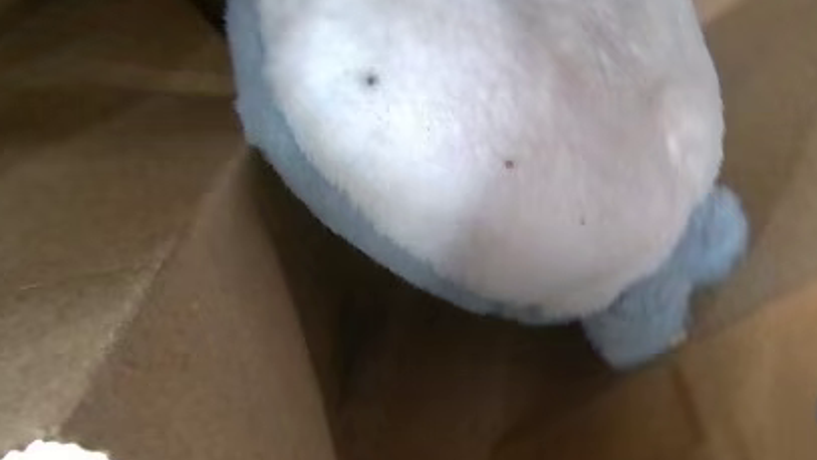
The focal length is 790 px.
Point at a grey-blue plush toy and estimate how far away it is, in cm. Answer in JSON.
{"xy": [476, 63], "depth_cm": 9.2}
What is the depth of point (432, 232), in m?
0.096
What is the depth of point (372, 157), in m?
0.092
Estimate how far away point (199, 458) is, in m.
0.069
